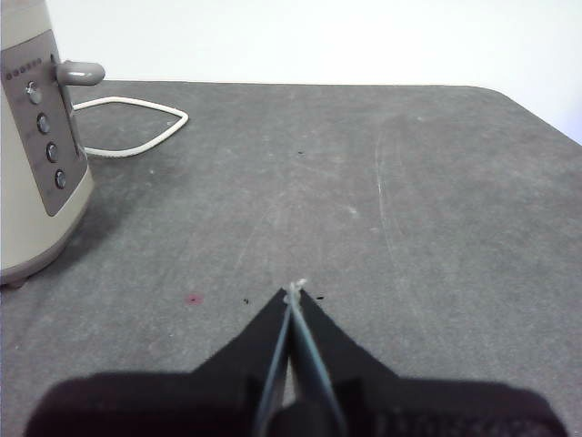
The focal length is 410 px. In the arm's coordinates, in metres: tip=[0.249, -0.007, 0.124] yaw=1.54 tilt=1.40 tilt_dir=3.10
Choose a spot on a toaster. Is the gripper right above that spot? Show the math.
Toaster: pixel (35, 154)
Spot straight below the gripper: below the picture
Gap right in the picture ~ -0.169 m
Gap up in the picture ~ 0.148 m
Picture right, in the arm's axes = (cos(yaw), sin(yaw)) = (cos(1.54), sin(1.54)) = (0.031, 1.000)
Picture up, in the arm's axes = (-sin(yaw), cos(yaw)) = (-1.000, 0.031)
Move = gap right * picture right + gap up * picture up = -0.169 * (0.031, 1.000) + 0.148 * (-1.000, 0.031) = (-0.153, -0.164) m
New position = tip + move = (0.249, -0.007) + (-0.153, -0.164) = (0.096, -0.171) m
Distance to move = sqrt((-0.153)**2 + (-0.164)**2) = 0.224 m
Lined up (within 0.02 m)? 0.224 >= 0.02, so no
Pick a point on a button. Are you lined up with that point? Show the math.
Button: pixel (43, 124)
Spot straight below the gripper: below the picture
Gap right in the picture ~ -0.169 m
Gap up in the picture ~ 0.166 m
Picture right, in the arm's axes = (cos(yaw), sin(yaw)) = (cos(1.54), sin(1.54)) = (0.031, 1.000)
Picture up, in the arm's axes = (-sin(yaw), cos(yaw)) = (-1.000, 0.031)
Move = gap right * picture right + gap up * picture up = -0.169 * (0.031, 1.000) + 0.166 * (-1.000, 0.031) = (-0.171, -0.164) m
New position = tip + move = (0.249, -0.007) + (-0.171, -0.164) = (0.078, -0.171) m
Distance to move = sqrt((-0.171)**2 + (-0.164)**2) = 0.237 m
Lined up (within 0.02 m)? 0.237 >= 0.02, so no
